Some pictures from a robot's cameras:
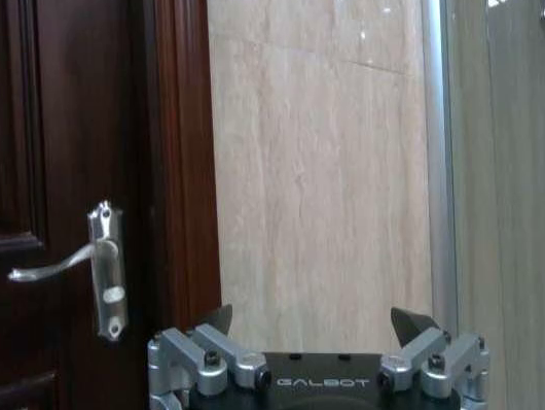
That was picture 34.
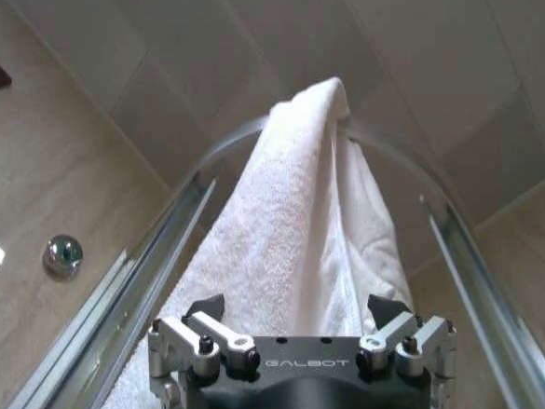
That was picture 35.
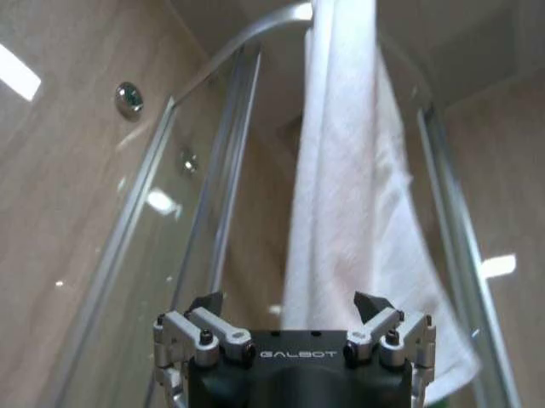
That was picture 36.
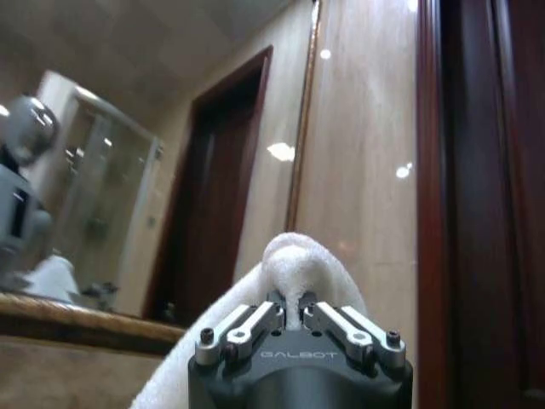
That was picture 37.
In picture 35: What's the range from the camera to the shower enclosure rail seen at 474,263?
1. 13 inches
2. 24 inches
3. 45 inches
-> 2. 24 inches
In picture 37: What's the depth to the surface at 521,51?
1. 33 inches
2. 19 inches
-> 1. 33 inches
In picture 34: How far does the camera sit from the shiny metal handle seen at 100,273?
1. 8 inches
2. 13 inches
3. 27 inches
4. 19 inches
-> 4. 19 inches
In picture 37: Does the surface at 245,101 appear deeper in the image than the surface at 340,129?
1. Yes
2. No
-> 1. Yes
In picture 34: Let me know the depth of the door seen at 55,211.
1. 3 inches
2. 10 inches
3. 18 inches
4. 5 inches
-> 3. 18 inches
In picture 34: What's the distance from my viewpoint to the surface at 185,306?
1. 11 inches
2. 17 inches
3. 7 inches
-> 2. 17 inches
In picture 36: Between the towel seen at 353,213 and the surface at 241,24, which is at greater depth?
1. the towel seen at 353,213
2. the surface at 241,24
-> 2. the surface at 241,24
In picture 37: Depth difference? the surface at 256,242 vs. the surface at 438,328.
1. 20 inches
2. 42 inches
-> 1. 20 inches
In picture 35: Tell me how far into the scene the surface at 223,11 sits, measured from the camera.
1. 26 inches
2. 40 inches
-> 2. 40 inches
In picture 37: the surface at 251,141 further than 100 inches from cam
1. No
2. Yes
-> 1. No
